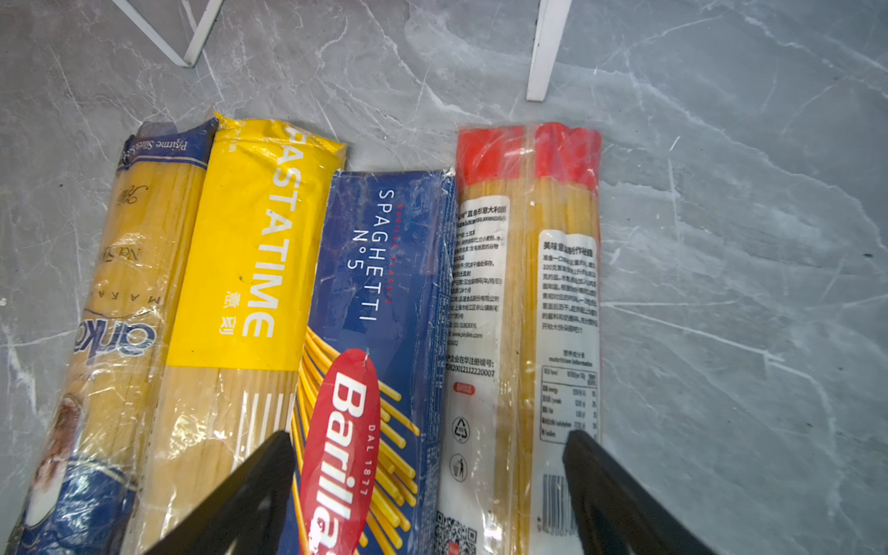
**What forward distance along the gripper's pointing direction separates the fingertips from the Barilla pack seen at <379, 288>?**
7.3 centimeters

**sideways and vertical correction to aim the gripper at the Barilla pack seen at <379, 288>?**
2.5 centimeters left; 1.0 centimeters up

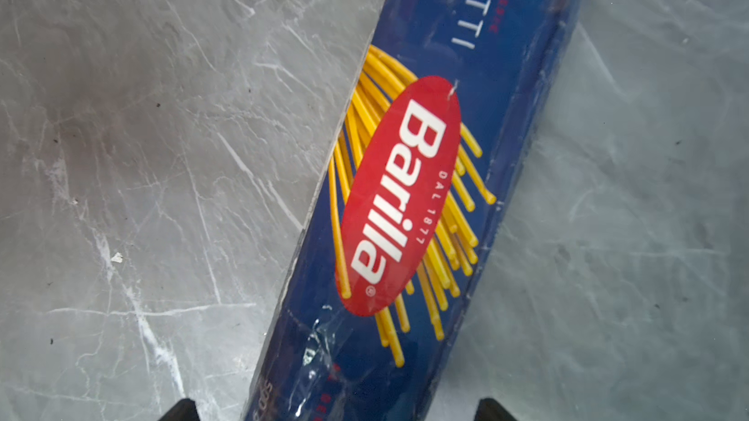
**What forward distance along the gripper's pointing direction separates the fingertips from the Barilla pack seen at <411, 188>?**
4.2 centimeters

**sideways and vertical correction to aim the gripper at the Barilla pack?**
2.6 centimeters right; 5.4 centimeters up

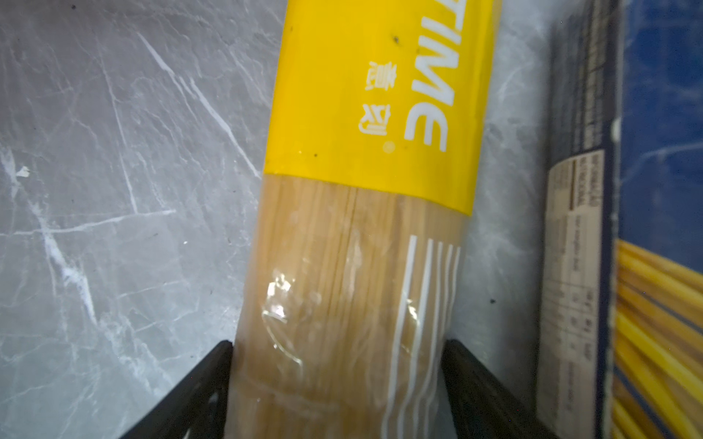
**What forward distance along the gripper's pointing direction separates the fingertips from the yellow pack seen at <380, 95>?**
2.4 centimeters

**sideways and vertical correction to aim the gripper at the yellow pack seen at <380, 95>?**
1.3 centimeters right; 8.3 centimeters up

